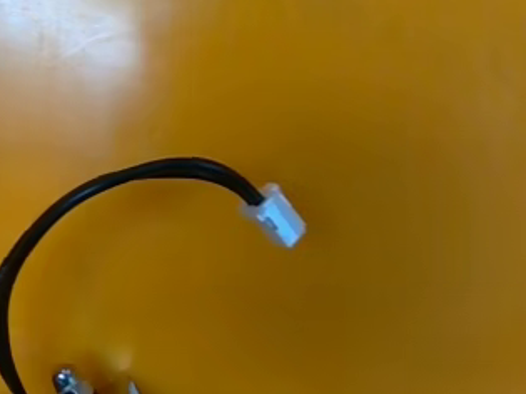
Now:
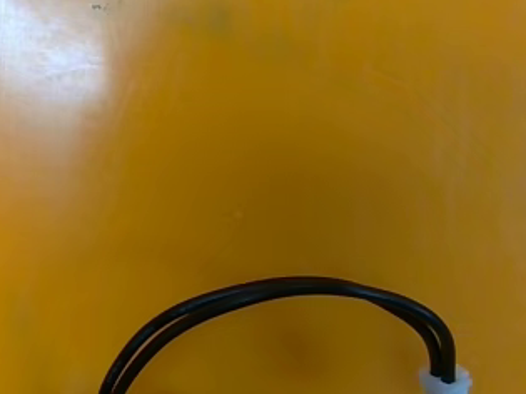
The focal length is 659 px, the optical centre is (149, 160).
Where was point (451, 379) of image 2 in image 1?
moved
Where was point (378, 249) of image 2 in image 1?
[425, 201]
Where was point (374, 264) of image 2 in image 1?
[422, 216]
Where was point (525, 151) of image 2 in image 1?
out of view
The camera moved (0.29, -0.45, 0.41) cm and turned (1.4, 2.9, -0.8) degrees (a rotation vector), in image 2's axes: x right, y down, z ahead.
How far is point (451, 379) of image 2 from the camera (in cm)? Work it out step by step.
Match in image 1: it moved, so can't triangulate
Depth by eye ≈ 10.6 cm
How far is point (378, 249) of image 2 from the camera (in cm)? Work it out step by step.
Match in image 1: (425, 201)
Lens distortion: small
Corrected for the turn = (425, 201) rotated by (-1.4, -2.9, 0.8) degrees = (386, 220)
Parallax in y = 220 − 249 = -29 px
Pixels from centre = 220 − 160 = 60 px
Depth = (focal length × move down − pixels from centre × move ahead) / parallax = (659 × (-0.45) − 60 × 0.41) / (-29) = (-296.55 − 24.6) / (-29) = -321.15 / (-29) = 11.1 cm
